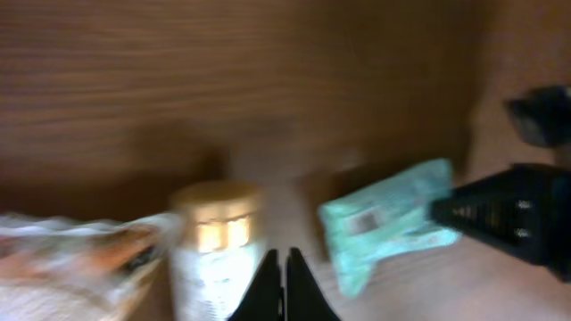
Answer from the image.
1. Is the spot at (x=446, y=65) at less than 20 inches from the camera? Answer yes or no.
yes
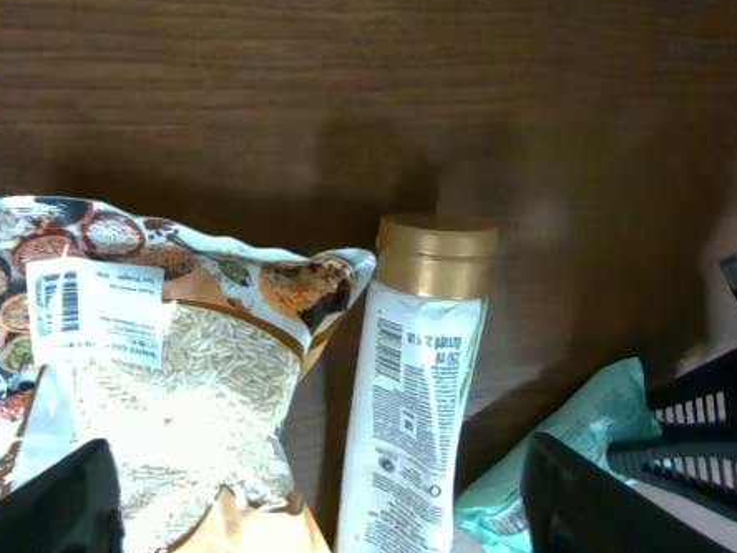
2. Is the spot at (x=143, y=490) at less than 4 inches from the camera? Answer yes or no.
no
